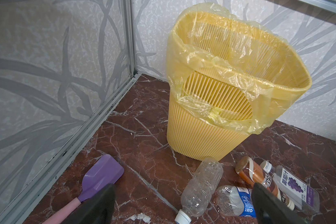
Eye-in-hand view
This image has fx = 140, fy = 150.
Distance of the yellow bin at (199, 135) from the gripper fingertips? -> About 23.0 cm straight-line.
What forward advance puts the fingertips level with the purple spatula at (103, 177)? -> The purple spatula at (103, 177): 16.9 cm.
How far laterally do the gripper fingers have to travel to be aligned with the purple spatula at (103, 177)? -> Looks like 18.9 cm left.
